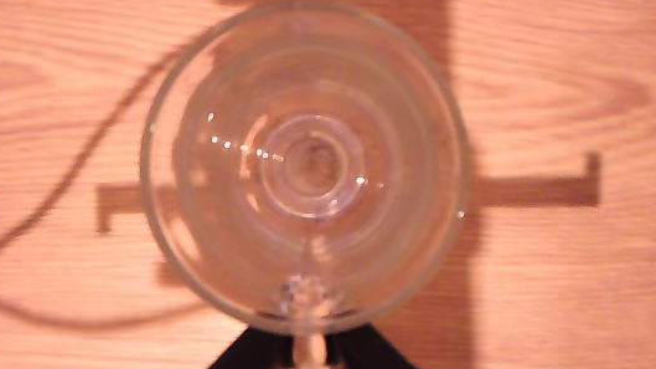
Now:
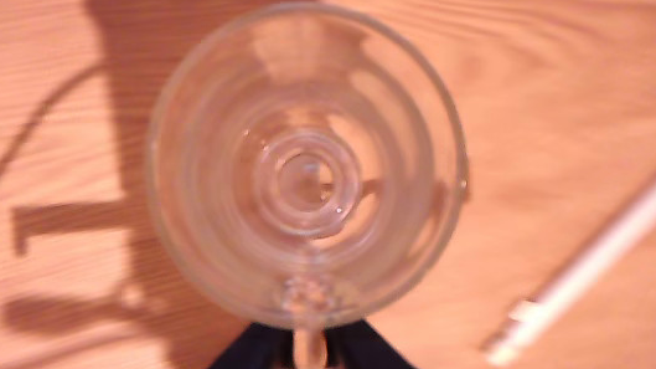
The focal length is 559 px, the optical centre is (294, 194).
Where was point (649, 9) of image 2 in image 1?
out of view
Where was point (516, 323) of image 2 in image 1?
out of view
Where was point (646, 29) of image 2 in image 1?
out of view
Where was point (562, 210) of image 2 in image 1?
out of view
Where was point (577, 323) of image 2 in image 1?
out of view
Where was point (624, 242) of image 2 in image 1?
out of view
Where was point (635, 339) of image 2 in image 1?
out of view
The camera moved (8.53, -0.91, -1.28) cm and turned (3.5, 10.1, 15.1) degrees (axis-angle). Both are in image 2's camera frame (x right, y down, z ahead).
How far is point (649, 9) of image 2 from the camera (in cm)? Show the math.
In image 1: out of view, so can't triangulate
Depth ≈ 26.4 cm
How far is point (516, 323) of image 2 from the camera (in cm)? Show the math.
In image 1: out of view, so can't triangulate
Depth ≈ 24.8 cm
